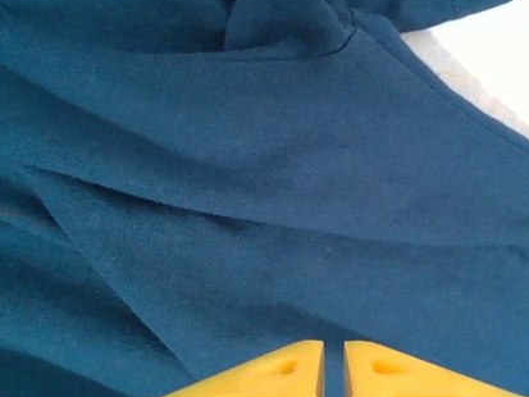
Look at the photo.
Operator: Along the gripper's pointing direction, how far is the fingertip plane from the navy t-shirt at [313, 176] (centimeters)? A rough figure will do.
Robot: Looks like 9 centimeters.
